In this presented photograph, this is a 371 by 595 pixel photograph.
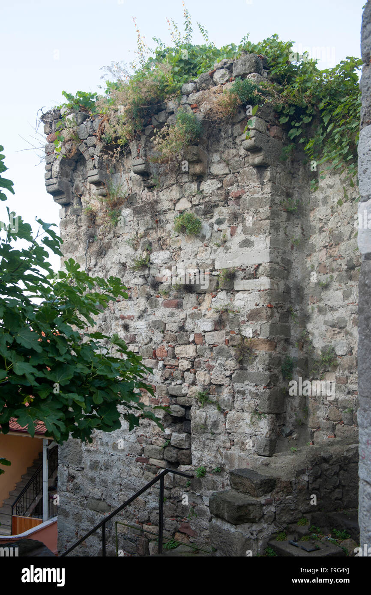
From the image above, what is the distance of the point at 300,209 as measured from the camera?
5133 millimetres

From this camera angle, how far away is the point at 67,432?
318 cm

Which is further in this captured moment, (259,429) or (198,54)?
(198,54)

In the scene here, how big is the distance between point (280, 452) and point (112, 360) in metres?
2.00

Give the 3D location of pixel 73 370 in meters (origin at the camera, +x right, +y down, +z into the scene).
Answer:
(-0.70, 0.46, 3.09)

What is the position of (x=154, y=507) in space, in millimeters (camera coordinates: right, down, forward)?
(-343, 2355, 5551)

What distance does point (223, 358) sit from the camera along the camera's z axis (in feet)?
16.7

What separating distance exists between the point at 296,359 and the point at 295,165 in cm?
203

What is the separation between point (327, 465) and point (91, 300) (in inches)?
92.9

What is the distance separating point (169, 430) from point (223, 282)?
1.81 meters

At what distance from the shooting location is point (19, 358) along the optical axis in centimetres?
287

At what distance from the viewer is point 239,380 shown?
4.95 meters

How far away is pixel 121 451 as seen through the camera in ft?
19.9

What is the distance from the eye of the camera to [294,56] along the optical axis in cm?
502

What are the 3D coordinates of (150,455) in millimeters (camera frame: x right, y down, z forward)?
(-409, 1832, 5730)

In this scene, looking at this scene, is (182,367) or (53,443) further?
(53,443)

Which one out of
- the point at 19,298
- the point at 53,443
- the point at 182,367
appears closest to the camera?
the point at 19,298

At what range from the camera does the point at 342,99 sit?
4.71 m

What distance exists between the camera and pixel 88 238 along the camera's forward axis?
680 centimetres

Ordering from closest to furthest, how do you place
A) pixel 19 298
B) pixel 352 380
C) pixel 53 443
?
pixel 19 298 → pixel 352 380 → pixel 53 443

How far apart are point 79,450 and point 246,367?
293 centimetres

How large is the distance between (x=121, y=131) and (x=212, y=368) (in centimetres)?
312

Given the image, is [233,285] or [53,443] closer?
[233,285]
